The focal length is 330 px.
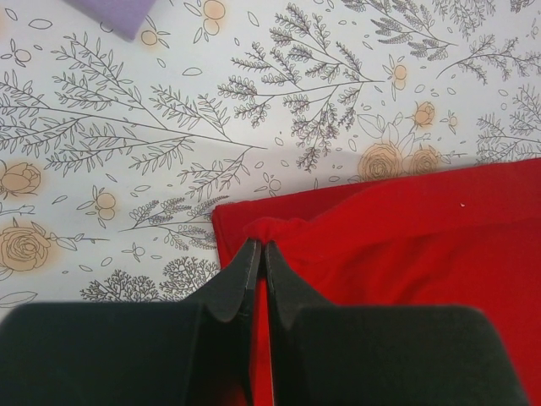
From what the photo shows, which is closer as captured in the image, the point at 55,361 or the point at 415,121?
the point at 55,361

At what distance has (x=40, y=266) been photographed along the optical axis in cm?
19.0

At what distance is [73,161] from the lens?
18.6cm

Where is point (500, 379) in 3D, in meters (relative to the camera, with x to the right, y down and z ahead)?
(0.021, 0.015, 0.029)

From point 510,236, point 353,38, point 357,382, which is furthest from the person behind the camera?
point 510,236

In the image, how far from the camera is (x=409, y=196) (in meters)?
0.248

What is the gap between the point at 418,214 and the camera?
10.03 inches

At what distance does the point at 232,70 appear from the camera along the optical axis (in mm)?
205

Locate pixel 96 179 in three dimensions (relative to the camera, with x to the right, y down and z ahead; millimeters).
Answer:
(-97, -15, 192)

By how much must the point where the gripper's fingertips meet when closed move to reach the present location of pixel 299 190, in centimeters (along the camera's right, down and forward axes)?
(2.6, -2.9, 8.3)

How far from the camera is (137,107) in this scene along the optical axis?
192mm

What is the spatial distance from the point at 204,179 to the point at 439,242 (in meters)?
0.205

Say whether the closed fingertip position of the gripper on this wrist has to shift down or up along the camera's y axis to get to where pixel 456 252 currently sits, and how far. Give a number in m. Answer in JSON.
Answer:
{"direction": "down", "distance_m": 0.023}

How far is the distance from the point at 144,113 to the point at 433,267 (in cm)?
25.4

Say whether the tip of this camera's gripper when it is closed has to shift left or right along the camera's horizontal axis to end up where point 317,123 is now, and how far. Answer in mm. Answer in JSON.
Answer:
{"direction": "right", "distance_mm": 38}

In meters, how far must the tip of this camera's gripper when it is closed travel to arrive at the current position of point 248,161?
0.083

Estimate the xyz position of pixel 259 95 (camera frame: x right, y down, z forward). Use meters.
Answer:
(-0.003, -0.071, 0.213)

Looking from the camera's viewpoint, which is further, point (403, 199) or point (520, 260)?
point (520, 260)

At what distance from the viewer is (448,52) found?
251 millimetres

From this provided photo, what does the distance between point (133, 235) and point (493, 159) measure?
11.59 inches

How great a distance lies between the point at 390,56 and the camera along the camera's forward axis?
237mm

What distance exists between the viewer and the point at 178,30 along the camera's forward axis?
0.629 ft

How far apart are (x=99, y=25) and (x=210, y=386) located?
0.202 m

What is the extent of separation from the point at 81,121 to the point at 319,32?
158 millimetres

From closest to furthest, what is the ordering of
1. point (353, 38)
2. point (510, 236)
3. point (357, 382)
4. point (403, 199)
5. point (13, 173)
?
1. point (357, 382)
2. point (13, 173)
3. point (353, 38)
4. point (403, 199)
5. point (510, 236)

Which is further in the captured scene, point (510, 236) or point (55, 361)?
point (510, 236)

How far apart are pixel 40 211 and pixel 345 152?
19.6cm
